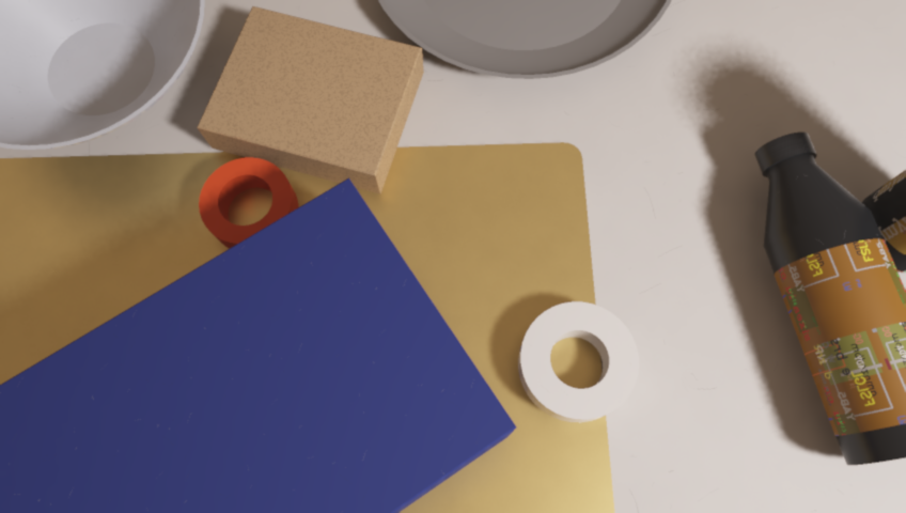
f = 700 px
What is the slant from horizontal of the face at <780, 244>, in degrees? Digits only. 73
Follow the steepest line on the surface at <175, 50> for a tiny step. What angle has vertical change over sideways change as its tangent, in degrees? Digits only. 45
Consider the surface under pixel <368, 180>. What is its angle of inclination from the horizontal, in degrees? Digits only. 90
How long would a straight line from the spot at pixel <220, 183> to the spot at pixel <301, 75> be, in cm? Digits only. 8.1
